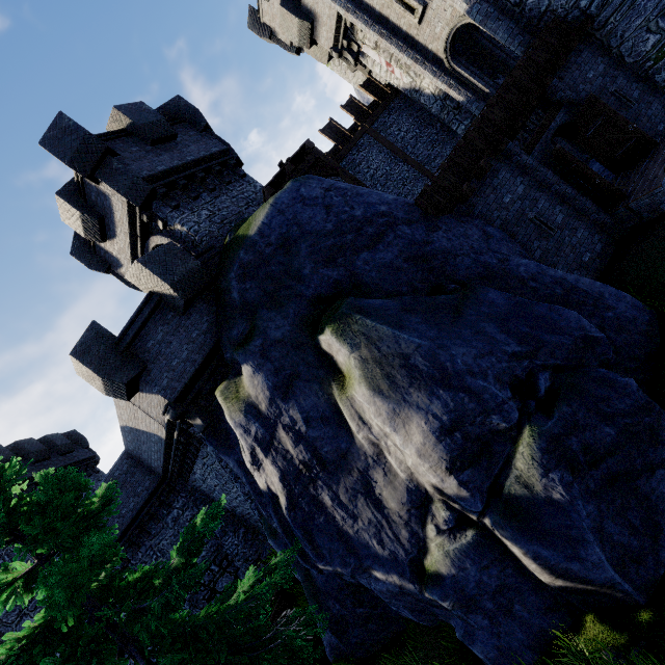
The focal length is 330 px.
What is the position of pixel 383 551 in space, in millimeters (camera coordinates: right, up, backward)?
(1012, -4304, -6543)

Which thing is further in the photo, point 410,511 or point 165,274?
point 165,274

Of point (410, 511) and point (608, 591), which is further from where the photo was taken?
point (410, 511)

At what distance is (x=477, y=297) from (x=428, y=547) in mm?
5089

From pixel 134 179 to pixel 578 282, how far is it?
1386 cm

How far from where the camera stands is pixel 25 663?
521 centimetres

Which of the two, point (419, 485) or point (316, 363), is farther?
point (316, 363)

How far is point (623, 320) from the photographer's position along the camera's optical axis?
7.17 metres

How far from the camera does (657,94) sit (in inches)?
456

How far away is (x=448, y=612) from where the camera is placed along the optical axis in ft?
19.7

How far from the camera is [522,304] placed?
23.2 ft

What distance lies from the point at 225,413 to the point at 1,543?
455 cm

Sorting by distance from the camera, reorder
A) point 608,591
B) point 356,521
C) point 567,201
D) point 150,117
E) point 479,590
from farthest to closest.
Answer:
point 150,117 → point 567,201 → point 356,521 → point 479,590 → point 608,591

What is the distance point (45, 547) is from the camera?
608 cm

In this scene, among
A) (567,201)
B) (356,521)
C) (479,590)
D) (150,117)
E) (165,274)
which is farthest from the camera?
(150,117)

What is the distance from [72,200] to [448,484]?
1600 cm

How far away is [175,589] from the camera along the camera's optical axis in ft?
17.4

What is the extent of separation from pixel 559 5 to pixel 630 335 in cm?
1227

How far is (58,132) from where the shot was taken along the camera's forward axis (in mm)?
11094

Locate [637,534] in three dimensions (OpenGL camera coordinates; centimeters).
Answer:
(440, -292, -480)

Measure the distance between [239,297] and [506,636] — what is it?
30.2 feet

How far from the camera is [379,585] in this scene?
6.70 metres

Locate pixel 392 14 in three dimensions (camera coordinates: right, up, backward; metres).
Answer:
(2.65, 14.13, -14.75)
